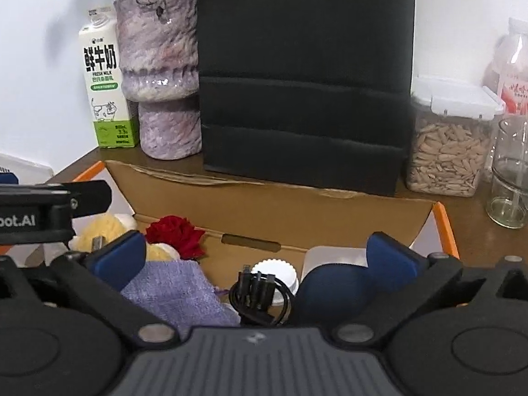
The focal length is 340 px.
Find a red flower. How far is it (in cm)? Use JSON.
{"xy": [174, 230], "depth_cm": 29.3}
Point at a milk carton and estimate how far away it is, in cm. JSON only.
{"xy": [113, 115], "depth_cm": 52.4}
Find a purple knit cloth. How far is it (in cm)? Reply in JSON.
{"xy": [174, 290], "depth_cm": 21.3}
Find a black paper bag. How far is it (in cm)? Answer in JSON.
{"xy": [306, 0], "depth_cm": 34.1}
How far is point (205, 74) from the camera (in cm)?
41.9
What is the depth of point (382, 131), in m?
0.368
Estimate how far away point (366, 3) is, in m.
0.314
